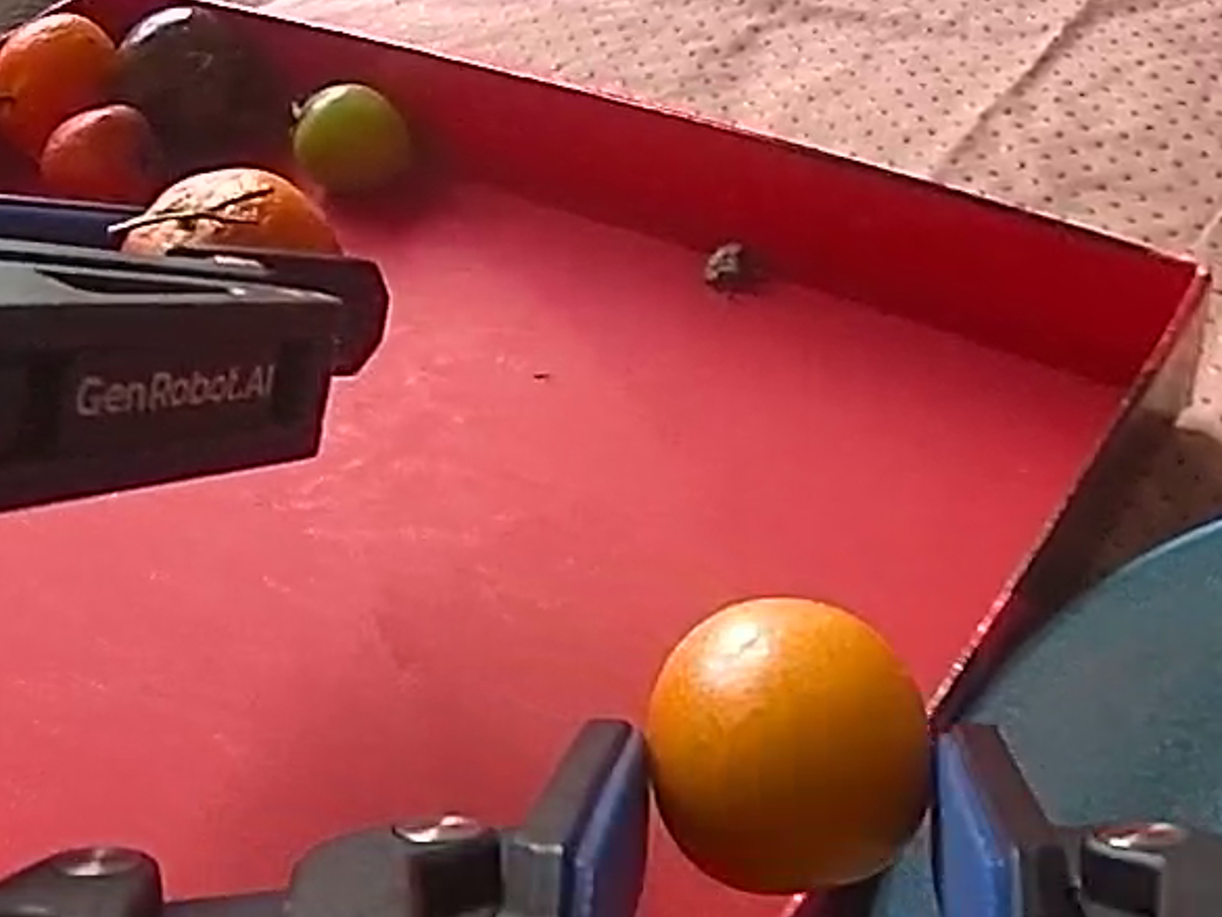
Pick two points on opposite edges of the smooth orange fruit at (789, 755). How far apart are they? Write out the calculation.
Physical span ≈ 2.7 cm
Edge pixels: (764, 600), (812, 889)
Span in the image = √((812 - 764)² + (889 - 600)²) = 293 px
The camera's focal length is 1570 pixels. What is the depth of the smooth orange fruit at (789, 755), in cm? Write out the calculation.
Depth = focal length · physical span / span in the image = 1570 · 2.7 / 293 = 14.5 cm
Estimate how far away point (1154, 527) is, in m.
0.28
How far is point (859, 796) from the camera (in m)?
0.13
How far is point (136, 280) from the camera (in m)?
0.15
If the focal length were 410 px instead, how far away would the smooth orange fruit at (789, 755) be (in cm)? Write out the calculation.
Depth = focal length · physical span / span in the image = 410 · 2.7 / 293 = 3.8 cm
